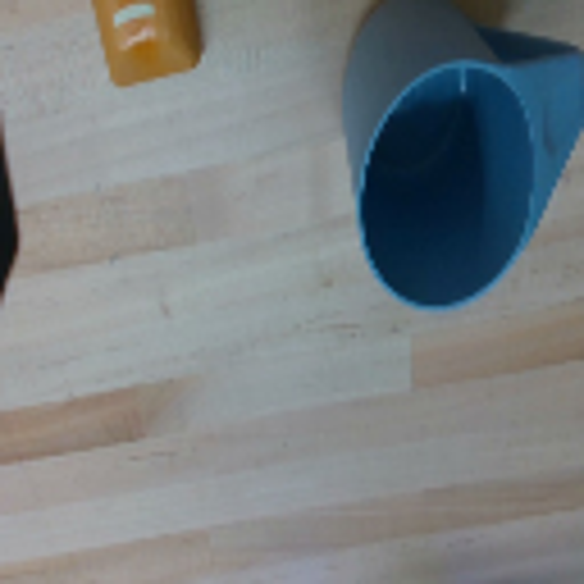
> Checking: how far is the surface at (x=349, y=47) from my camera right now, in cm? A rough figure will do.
33 cm
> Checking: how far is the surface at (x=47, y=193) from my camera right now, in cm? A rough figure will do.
36 cm
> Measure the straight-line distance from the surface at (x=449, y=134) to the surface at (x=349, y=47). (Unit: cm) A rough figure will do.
8 cm
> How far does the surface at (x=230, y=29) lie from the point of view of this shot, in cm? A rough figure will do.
33 cm
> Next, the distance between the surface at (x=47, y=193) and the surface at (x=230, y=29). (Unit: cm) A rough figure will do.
14 cm
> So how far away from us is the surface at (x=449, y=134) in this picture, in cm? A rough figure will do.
36 cm
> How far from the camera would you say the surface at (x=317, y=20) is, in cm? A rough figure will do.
33 cm
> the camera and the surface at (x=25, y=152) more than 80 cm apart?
no
